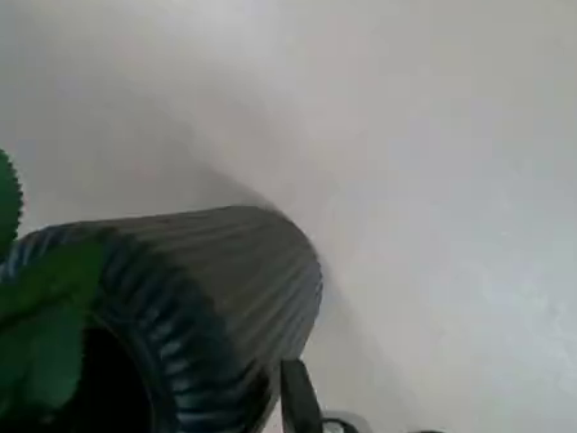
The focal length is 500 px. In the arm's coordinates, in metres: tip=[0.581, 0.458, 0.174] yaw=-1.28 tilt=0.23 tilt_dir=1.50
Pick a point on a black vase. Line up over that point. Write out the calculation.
Black vase: at (211, 297)
Where the gripper would land: (198, 377)
Error right in the image: about 0.006 m
Error up in the image: about 0.028 m
Image right, in the arm's axes = (cos(yaw), sin(yaw)) = (cos(-1.28), sin(-1.28)) = (0.287, -0.958)
Image up, in the arm's axes = (-sin(yaw), cos(yaw)) = (0.958, 0.287)
Move = error right * image right + error up * image up = 0.006 * (0.287, -0.958) + 0.028 * (0.958, 0.287) = (0.029, 0.002) m
New position = tip + move = (0.581, 0.458) + (0.029, 0.002) = (0.610, 0.460) m
Length of the move = sqrt(0.029^2 + 0.002^2) = 0.029 m
Already lined up (within 0.02 m)? 0.029 >= 0.02, so no
